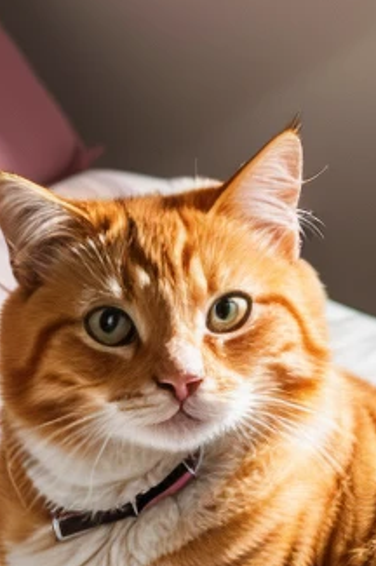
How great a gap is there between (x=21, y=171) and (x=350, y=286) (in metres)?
0.84

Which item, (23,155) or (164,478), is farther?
(23,155)

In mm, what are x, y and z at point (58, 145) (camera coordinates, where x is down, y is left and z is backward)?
(-241, 228, -2341)

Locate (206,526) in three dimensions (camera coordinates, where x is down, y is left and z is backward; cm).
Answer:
(21, -2, -114)

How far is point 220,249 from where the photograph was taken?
1180 millimetres

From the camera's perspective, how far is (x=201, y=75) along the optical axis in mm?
2799

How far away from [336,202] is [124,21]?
2.00 ft

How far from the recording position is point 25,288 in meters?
1.20

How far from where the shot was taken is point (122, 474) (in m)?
1.15

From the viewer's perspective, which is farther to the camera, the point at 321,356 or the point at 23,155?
the point at 23,155

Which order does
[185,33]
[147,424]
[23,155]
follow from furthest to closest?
[185,33] > [23,155] > [147,424]

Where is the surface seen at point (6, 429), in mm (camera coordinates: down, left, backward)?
(140, 173, -1247)

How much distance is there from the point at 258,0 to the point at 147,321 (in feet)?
5.54

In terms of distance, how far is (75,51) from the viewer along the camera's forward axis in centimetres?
292

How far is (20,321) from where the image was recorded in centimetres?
119

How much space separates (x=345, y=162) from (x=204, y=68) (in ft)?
1.23

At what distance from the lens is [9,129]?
224cm

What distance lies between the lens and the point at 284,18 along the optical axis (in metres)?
2.67

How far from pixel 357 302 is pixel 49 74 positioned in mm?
868

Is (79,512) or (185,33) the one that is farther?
(185,33)

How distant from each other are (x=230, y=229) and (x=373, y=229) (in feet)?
4.93

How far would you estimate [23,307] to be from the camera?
1192 millimetres

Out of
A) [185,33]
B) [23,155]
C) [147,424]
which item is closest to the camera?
[147,424]
